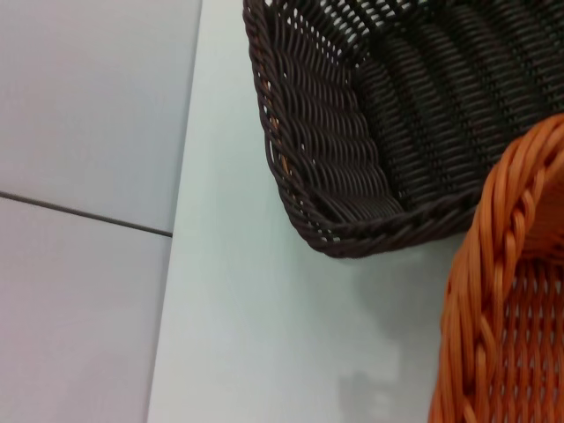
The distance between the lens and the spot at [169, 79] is 48 centimeters.
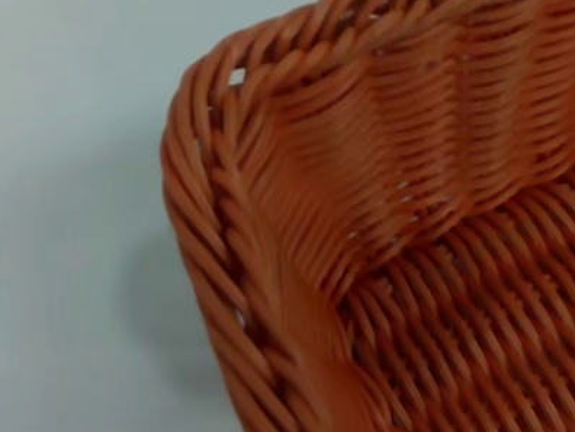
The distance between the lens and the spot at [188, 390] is 31 centimeters.
